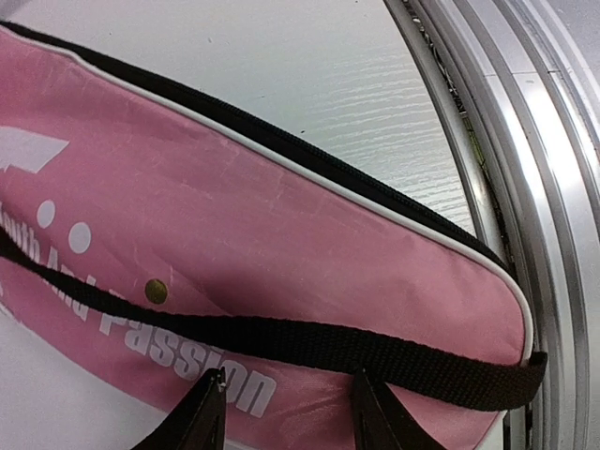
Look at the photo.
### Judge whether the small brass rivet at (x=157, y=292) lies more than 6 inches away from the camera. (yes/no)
no

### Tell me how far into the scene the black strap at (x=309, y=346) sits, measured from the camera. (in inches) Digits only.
3.9

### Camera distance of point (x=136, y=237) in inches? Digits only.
4.7

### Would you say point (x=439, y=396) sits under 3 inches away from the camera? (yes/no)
no

